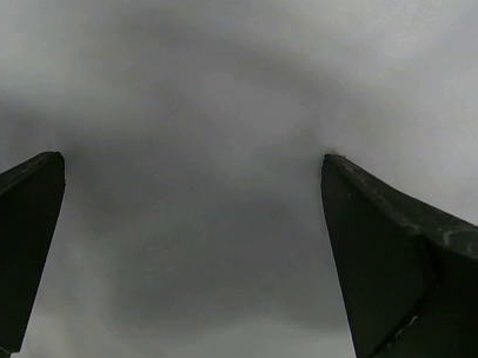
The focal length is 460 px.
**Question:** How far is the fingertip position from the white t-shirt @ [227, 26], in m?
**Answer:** 0.045m

